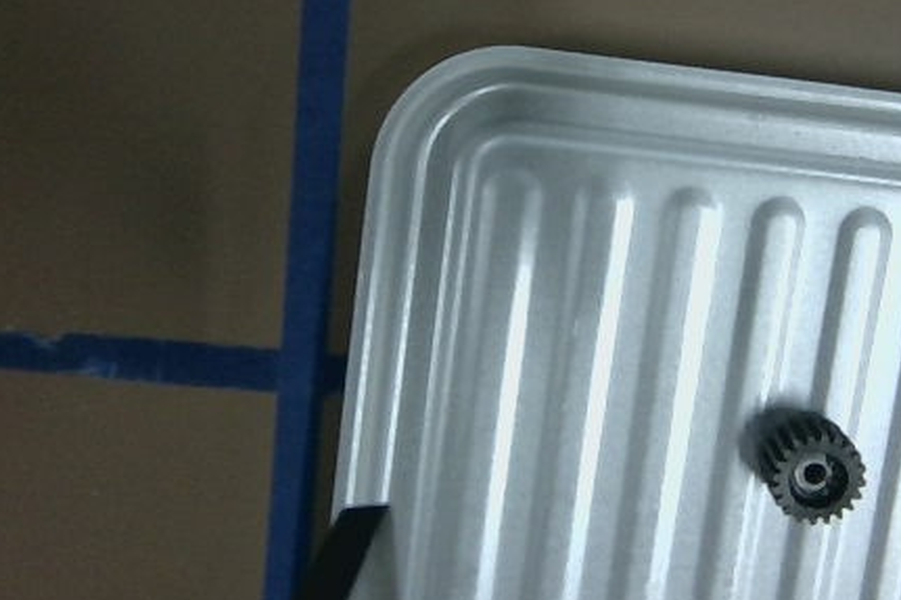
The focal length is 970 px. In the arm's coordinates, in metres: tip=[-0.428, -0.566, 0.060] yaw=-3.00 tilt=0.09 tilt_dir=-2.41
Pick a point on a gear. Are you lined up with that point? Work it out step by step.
Gear: pixel (812, 465)
Going straight down, the gripper lands at: (627, 414)
Gap right in the image: about 0.042 m
Gap up in the image: about -0.013 m
Image right, in the arm's axes = (cos(yaw), sin(yaw)) = (cos(-3.00), sin(-3.00)) = (-0.990, -0.141)
Image up, in the arm's axes = (-sin(yaw), cos(yaw)) = (0.141, -0.990)
Move = gap right * image right + gap up * image up = 0.042 * (-0.990, -0.141) + (-0.013) * (0.141, -0.990) = (-0.043, 0.007) m
Target = tip + move = (-0.428, -0.566) + (-0.043, 0.007) = (-0.471, -0.559) m
Distance to move = sqrt((-0.043)^2 + 0.007^2) = 0.044 m
Lined up (within 0.02 m)? 0.044 >= 0.02, so no
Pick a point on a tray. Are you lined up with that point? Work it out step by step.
Tray: pixel (626, 256)
Going straight down, the gripper lands at: (627, 414)
Gap right in the image: about 0.000 m
Gap up in the image: about 0.036 m
Image right, in the arm's axes = (cos(yaw), sin(yaw)) = (cos(-3.00), sin(-3.00)) = (-0.990, -0.141)
Image up, in the arm's axes = (-sin(yaw), cos(yaw)) = (0.141, -0.990)
Move = gap right * image right + gap up * image up = 0.000 * (-0.990, -0.141) + 0.036 * (0.141, -0.990) = (0.005, -0.036) m
Target = tip + move = (-0.428, -0.566) + (0.005, -0.036) = (-0.423, -0.602) m
Distance to move = sqrt(0.005^2 + (-0.036)^2) = 0.036 m
Lined up (within 0.02 m)? 0.036 >= 0.02, so no
